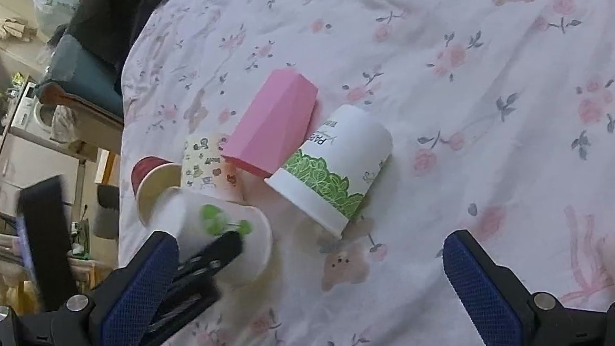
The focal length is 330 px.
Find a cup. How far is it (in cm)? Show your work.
Location: (327, 177)
Edges: (301, 210), (372, 117)
Size in the image = sqrt((372 - 301)^2 + (210 - 117)^2) = 117 px
Real size: about 8.2 cm
Distance from the camera = focal length * real size / size in the image = 330 * 8.2 / 117 = 23.1 cm
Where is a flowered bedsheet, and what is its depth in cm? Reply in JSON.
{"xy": [555, 89], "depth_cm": 17.6}
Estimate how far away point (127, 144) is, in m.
0.53
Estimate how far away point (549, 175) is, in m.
0.16
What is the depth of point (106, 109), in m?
0.63
